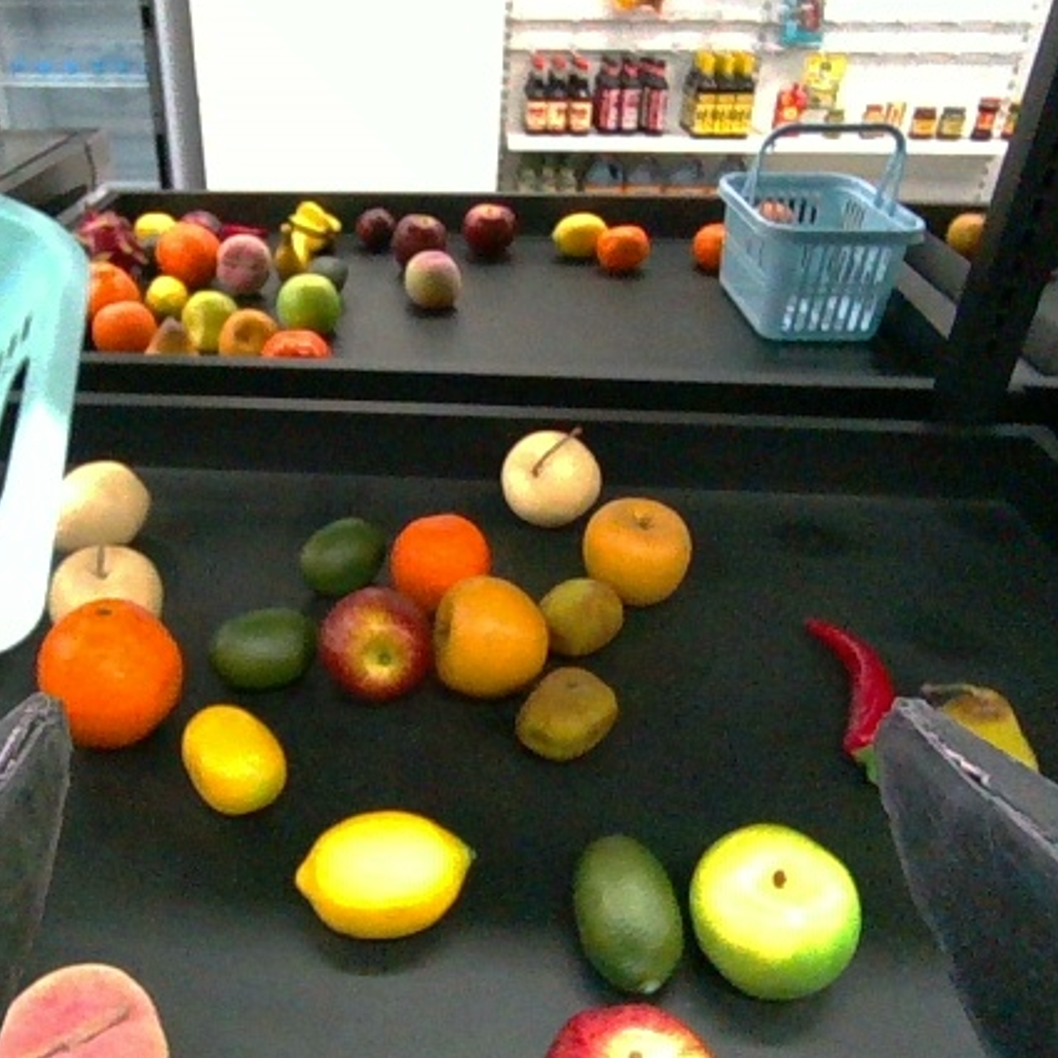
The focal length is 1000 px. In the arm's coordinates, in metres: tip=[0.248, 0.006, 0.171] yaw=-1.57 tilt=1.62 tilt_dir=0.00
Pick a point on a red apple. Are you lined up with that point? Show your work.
Red apple: at (631, 1056)
Where the gripper would land if it went straight down: below the picture
Gap right in the picture ≈ 0.090 m
Gap up in the picture ≈ 0.195 m
Picture right, in the arm's axes = (cos(yaw), sin(yaw)) = (cos(-1.57), sin(-1.57)) = (0.001, -1.000)
Picture up, in the arm's axes = (-sin(yaw), cos(yaw)) = (1.000, 0.001)
Move = gap right × picture right + gap up × picture up = 0.090 × (0.001, -1.000) + 0.195 × (1.000, 0.001) = (0.195, -0.090) m
New position = tip + move = (0.248, 0.006) + (0.195, -0.090) = (0.443, -0.084) m
Length of the move = √(0.195² + (-0.090)²) = 0.215 m
Lined up (within 0.02 m)? 0.215 ≥ 0.02, so no
